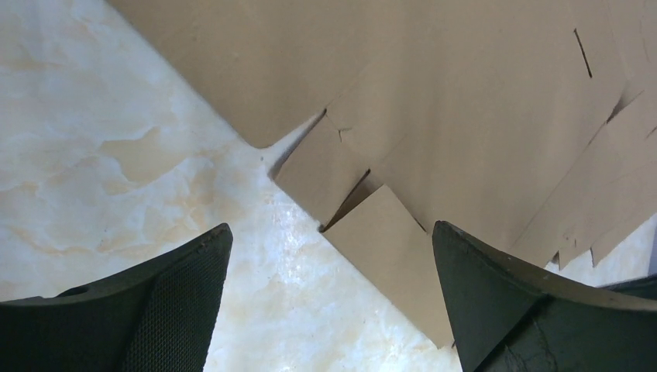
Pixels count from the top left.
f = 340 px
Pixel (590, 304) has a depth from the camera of 6.1 cm.
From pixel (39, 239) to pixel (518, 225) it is 41.5 cm.
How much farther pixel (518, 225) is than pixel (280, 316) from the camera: 13.0 cm.
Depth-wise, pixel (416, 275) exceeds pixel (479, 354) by 20.7 cm.
